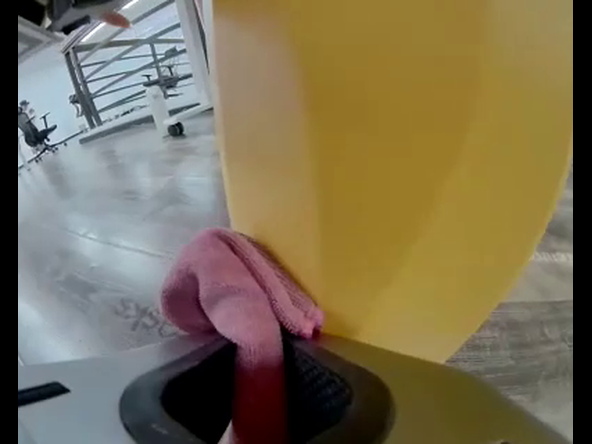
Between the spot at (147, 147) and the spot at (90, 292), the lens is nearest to the spot at (90, 292).
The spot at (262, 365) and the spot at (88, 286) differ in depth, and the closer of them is the spot at (262, 365).
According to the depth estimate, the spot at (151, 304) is 173 mm from the camera.
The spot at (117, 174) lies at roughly 481 mm from the camera.
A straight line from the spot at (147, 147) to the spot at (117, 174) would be 220 mm long.
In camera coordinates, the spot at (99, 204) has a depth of 347 mm.
